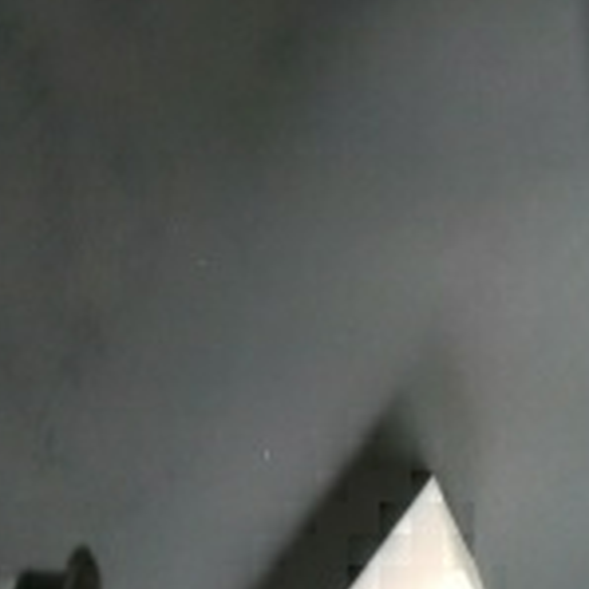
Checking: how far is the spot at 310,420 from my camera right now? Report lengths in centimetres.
approximately 17.1 cm
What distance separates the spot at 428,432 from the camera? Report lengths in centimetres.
approximately 17.3 cm
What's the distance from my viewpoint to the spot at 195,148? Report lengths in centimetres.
approximately 15.9 cm
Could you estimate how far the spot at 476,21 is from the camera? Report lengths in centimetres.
approximately 15.6 cm
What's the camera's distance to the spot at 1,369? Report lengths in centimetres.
approximately 16.6 cm
